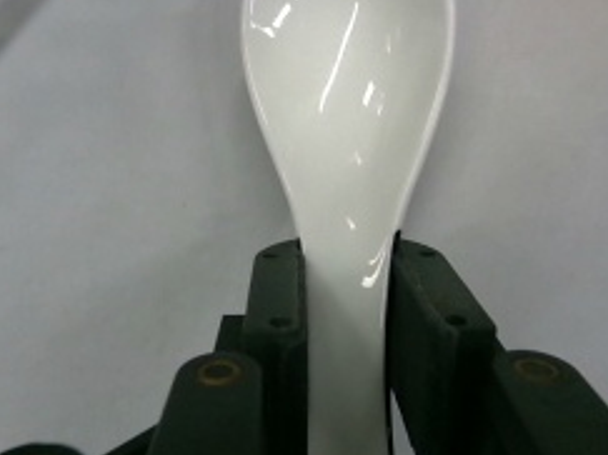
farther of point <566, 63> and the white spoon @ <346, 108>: Point <566, 63>
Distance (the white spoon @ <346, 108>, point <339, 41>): 12 mm
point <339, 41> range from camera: 92 mm
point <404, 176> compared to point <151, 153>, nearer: Point <404, 176>
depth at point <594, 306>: 132 mm
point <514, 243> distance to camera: 132 mm
